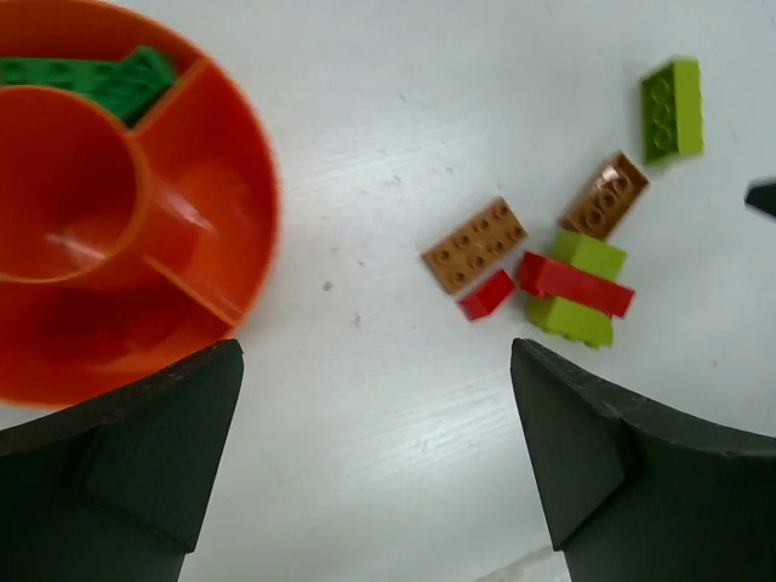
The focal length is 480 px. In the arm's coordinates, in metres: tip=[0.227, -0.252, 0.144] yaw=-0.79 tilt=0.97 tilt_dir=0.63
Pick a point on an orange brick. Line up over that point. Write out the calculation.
Orange brick: pixel (494, 230)
Where the gripper would land: (331, 338)
Offset right in the picture ≈ 0.100 m
Offset up in the picture ≈ 0.067 m
Picture right, in the arm's axes = (cos(yaw), sin(yaw)) = (cos(-0.79), sin(-0.79)) = (0.704, -0.710)
Picture up, in the arm's axes = (-sin(yaw), cos(yaw)) = (0.710, 0.704)
Move = offset right × picture right + offset up × picture up = 0.100 × (0.704, -0.710) + 0.067 × (0.710, 0.704) = (0.118, -0.024) m
Target = tip + move = (0.227, -0.252) + (0.118, -0.024) = (0.345, -0.276) m
Distance to move = √(0.118² + (-0.024)²) = 0.120 m
Lined up before moving (within 0.02 m)? 0.120 ≥ 0.02, so no
